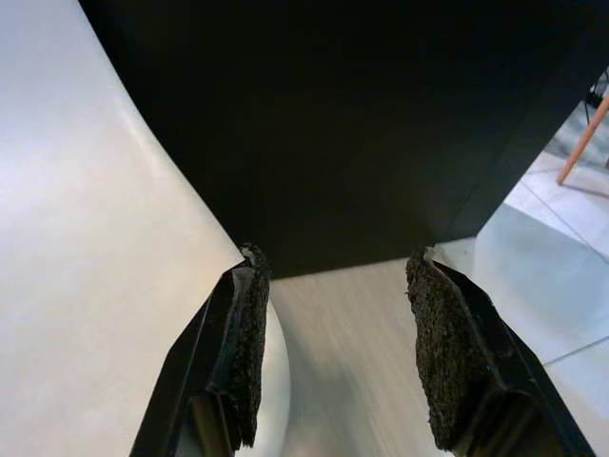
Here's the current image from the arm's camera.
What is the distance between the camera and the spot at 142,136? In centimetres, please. About 37.7 cm from the camera.
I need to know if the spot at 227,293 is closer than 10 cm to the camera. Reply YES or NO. YES
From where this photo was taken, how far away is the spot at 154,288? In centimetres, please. Around 29.3 cm.
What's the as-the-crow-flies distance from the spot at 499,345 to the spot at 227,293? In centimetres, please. 5.5 cm
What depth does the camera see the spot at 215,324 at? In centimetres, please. Depth: 7.6 cm.
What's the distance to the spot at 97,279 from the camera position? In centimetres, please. Its depth is about 29.4 cm.
